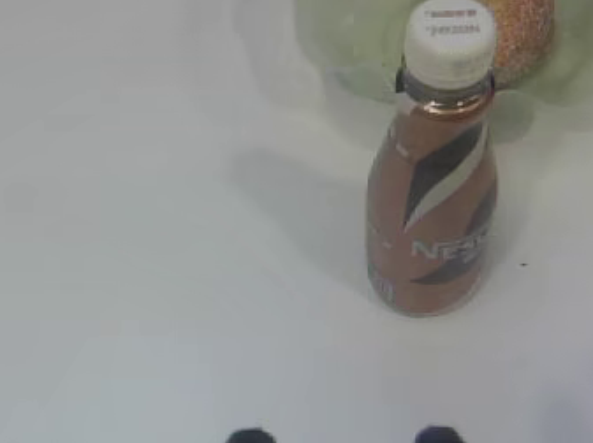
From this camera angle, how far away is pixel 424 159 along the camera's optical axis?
34.1 cm

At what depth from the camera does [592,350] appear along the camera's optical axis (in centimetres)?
40.9

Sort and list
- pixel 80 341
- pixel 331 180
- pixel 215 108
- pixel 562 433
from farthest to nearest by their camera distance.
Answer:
pixel 215 108 > pixel 331 180 > pixel 80 341 > pixel 562 433

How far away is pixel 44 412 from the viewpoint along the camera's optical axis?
0.409m

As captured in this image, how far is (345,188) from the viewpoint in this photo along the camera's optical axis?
47.7 cm

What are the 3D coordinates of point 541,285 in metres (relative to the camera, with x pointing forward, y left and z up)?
(0.433, -0.124, -0.032)

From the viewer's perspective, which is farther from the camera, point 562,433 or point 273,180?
point 273,180

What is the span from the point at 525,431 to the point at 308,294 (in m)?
0.125

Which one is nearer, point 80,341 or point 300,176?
point 80,341

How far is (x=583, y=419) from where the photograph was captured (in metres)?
0.389

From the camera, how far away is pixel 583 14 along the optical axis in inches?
20.38

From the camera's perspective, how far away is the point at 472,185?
1.157ft

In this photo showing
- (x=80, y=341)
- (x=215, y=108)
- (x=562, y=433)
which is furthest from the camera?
(x=215, y=108)

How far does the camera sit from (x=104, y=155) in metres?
0.502

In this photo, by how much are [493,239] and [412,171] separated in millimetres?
122

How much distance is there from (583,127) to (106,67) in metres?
0.288

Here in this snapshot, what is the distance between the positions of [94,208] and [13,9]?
180mm

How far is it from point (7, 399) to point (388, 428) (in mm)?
180

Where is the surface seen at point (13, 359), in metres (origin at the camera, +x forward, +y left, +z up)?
(0.427, 0.138, -0.068)

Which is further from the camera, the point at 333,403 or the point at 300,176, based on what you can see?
the point at 300,176

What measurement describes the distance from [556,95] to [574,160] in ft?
0.124

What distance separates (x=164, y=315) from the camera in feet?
1.433

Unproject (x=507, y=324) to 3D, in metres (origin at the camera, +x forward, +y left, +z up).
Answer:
(0.420, -0.104, -0.051)
